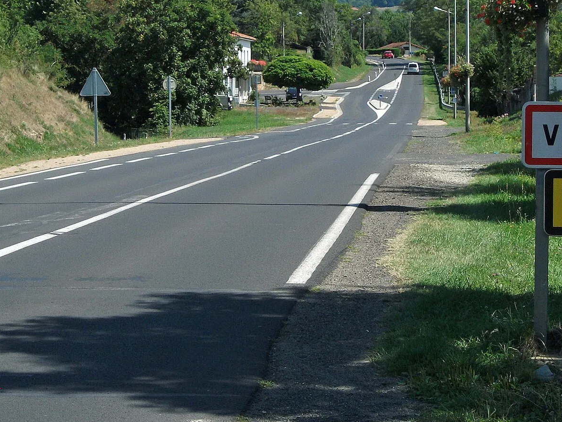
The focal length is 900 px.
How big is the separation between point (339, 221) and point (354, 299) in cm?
518

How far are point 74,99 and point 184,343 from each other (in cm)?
3854

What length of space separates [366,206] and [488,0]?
410cm

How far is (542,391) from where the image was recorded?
5.25 m

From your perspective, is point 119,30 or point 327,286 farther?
point 119,30

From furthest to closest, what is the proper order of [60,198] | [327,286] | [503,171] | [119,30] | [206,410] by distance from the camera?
1. [119,30]
2. [503,171]
3. [60,198]
4. [327,286]
5. [206,410]

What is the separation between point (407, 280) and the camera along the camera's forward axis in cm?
915

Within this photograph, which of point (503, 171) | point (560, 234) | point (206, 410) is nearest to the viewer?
point (206, 410)

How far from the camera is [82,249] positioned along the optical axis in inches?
434

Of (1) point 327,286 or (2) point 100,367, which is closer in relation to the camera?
(2) point 100,367

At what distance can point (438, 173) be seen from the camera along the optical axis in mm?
21636

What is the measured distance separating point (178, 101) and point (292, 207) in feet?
136

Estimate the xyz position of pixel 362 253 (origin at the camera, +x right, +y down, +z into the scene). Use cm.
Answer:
(99, 51, 1091)

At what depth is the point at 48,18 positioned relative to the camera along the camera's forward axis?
213ft

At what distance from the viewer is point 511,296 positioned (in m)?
7.74

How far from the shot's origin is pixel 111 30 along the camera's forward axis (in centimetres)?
5921

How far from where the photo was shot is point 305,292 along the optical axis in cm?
871

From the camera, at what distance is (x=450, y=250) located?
10.4 metres

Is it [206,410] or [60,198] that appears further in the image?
[60,198]

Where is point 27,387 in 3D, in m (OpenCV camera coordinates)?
(-1.60, 1.11, 5.87)

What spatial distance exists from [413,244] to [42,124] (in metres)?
29.7

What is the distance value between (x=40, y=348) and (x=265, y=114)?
214ft

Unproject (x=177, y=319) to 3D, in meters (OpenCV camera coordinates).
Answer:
(-0.86, 0.89, 7.60)
